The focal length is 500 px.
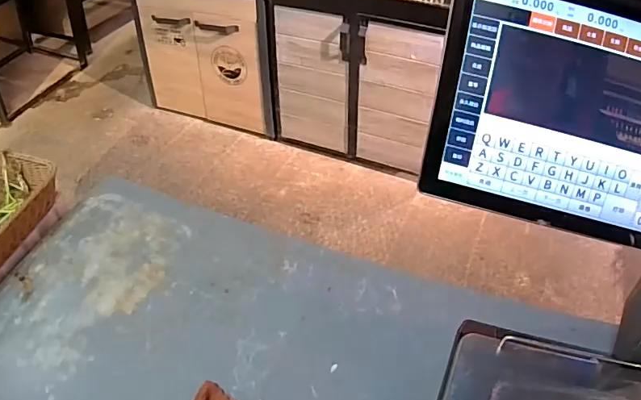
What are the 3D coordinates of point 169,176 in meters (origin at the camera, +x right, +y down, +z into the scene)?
(-0.648, -0.091, 2.065)

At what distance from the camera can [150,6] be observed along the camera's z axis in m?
2.02

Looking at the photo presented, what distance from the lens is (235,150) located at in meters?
2.19

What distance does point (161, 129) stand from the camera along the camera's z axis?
7.670 feet

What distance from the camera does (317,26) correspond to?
180.7 centimetres

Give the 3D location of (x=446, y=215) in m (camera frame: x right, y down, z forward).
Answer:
(0.494, 0.067, 1.914)

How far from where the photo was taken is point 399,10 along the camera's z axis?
165.8 centimetres

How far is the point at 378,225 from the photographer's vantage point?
6.213ft

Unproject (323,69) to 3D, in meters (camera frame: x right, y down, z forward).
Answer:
(0.010, -0.514, 1.912)

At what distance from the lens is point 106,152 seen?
219.8cm

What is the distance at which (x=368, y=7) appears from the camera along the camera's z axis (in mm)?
1657

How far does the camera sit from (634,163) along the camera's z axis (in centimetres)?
46.9

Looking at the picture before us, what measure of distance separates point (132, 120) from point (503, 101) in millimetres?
1939
